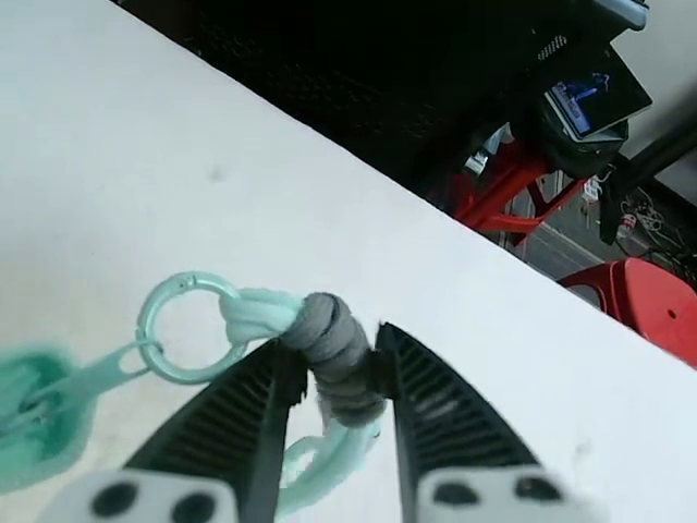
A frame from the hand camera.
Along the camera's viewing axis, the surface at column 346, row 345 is 123 mm out.
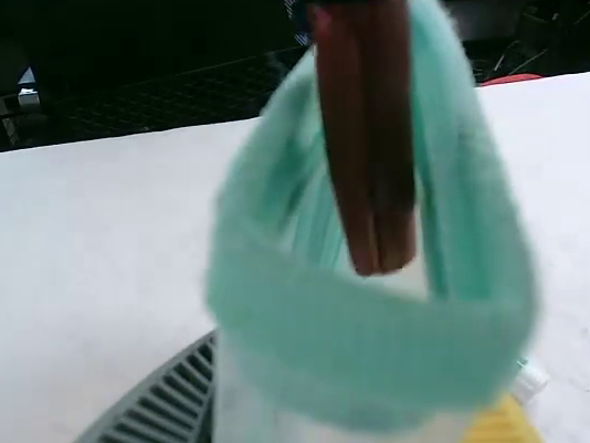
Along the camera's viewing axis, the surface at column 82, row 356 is 272 mm out.
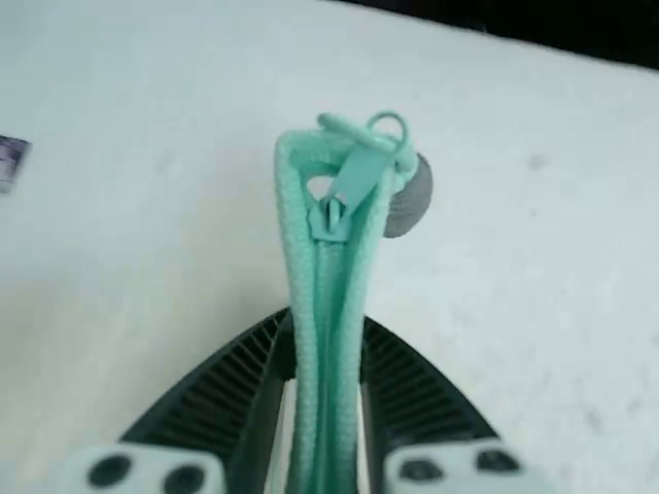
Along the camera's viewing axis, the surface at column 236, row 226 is 327 mm out.
